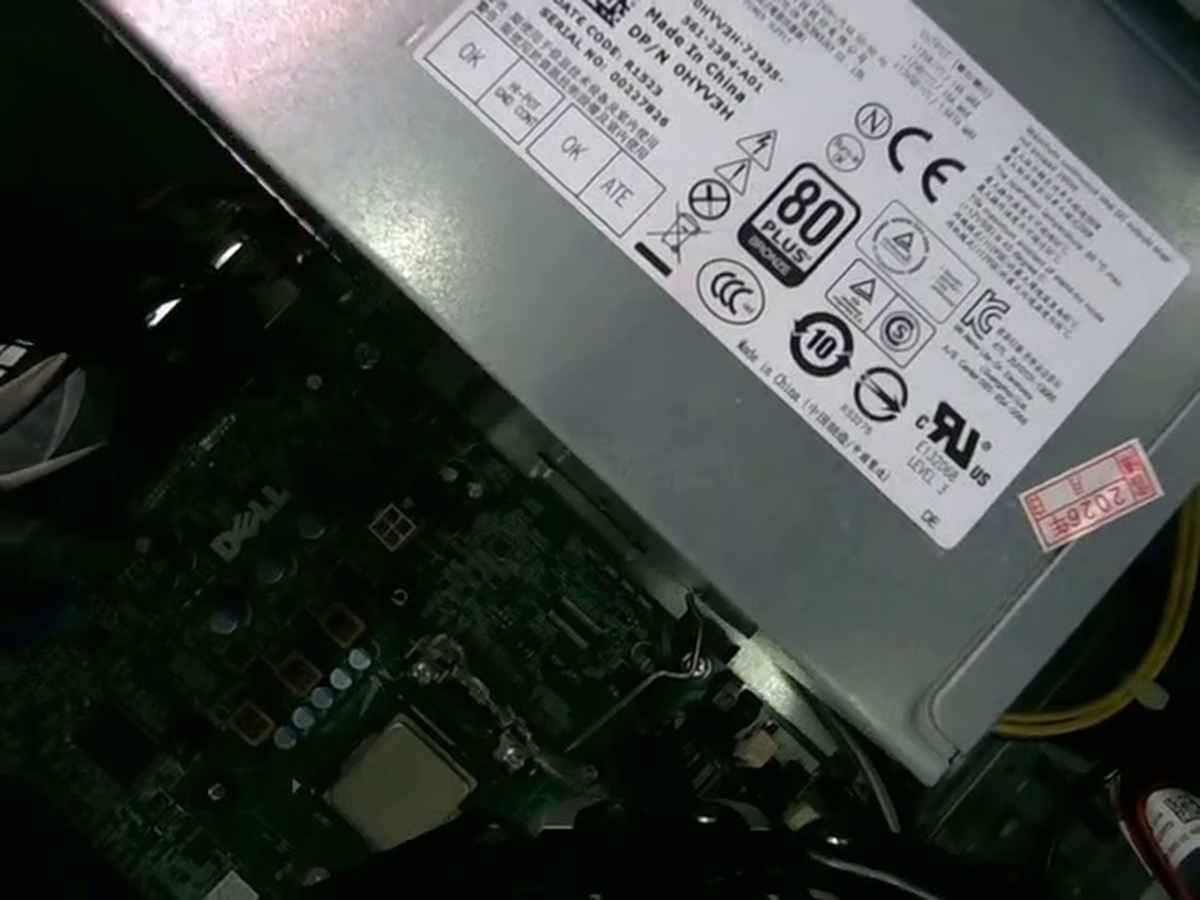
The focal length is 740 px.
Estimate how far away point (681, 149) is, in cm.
7.9
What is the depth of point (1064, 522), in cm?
8.0
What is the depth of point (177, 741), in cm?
21.0
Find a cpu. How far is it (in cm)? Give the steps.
Location: (398, 777)
Opposite edges: (358, 831), (437, 752)
Size in pixels = sqrt((437 - 358)^2 + (831 - 752)^2) = 112 px
Actual size ≈ 3.2 cm
Distance from the camera = focal length * actual size / size in pixels = 740 * 3.2 / 112 = 21.1 cm
